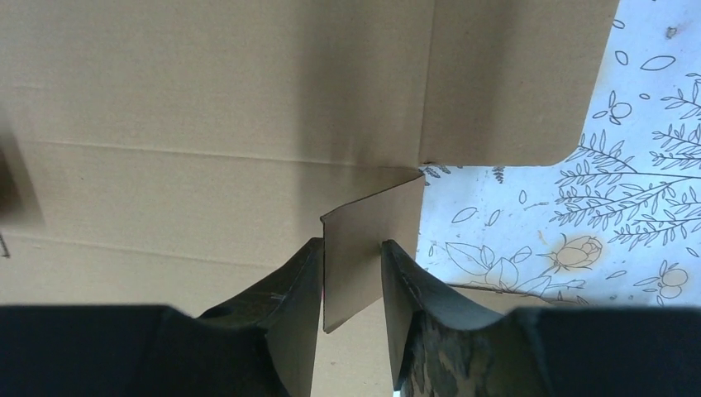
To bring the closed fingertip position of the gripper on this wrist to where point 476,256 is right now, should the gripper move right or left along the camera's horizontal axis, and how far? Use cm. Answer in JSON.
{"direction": "right", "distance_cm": 6.0}

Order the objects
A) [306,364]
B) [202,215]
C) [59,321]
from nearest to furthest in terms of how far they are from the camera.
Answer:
1. [59,321]
2. [306,364]
3. [202,215]

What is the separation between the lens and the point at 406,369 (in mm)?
81

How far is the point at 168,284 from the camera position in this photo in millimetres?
208

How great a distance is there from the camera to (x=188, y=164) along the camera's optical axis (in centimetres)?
17.4

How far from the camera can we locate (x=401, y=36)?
0.139 m

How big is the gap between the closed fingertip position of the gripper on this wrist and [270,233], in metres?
0.054

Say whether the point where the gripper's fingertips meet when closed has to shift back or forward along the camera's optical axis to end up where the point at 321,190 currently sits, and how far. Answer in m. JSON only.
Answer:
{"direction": "forward", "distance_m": 0.020}

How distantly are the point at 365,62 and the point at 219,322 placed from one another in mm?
114

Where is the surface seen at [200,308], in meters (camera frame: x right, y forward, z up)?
(-0.091, 0.212, -0.063)

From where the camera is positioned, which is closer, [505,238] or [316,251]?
[316,251]

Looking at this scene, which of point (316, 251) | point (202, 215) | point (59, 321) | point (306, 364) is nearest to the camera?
point (59, 321)

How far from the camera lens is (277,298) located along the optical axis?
84 mm

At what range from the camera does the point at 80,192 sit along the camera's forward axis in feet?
0.625

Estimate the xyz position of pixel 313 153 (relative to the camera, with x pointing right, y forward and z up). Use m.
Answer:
(-0.018, 0.163, 0.022)

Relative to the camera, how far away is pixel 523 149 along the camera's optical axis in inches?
5.86

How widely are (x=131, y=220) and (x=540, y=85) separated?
0.687 ft

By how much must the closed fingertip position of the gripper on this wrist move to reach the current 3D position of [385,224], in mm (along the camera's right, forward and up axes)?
(14, 1, 9)

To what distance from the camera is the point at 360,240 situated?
0.142 m

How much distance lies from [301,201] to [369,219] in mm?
45

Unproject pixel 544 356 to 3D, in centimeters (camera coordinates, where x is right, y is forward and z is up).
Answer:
(1.7, 3.1, -1.3)

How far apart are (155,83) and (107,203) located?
2.98 inches

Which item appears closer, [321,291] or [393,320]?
[393,320]

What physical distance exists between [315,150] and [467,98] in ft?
0.225

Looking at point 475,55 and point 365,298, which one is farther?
point 365,298

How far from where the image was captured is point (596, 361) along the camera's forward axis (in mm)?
31

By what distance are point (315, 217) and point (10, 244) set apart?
0.636 feet
